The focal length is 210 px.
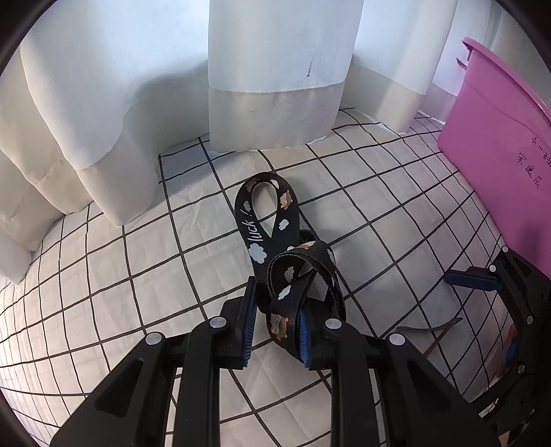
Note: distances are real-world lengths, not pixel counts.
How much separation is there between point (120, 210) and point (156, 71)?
12.0cm

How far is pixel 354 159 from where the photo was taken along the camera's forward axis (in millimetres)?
194

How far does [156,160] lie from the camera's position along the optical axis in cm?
17.9

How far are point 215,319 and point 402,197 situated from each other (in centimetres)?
18.7

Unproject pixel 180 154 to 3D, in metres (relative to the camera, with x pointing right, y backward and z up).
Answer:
(-0.095, -0.187, 0.075)

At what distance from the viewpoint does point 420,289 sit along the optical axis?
133mm

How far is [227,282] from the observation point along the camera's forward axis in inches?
5.14

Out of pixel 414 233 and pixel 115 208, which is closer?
pixel 115 208

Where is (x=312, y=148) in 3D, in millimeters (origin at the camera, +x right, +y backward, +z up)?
(37, -196, 80)

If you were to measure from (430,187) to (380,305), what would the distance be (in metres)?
0.15

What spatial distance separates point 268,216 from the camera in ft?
0.51

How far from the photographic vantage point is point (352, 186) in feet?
0.58

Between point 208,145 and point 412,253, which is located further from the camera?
point 208,145

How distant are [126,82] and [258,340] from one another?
0.21m

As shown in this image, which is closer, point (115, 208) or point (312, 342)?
point (312, 342)

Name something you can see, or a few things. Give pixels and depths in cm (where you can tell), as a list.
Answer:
- checked cloth [103, 275]: 12.4 cm
- pink plastic bin [499, 137]
- black lanyard [261, 220]: 15.3 cm
- band [451, 323]

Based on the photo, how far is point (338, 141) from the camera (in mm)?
206

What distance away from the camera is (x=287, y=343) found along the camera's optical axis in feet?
0.31
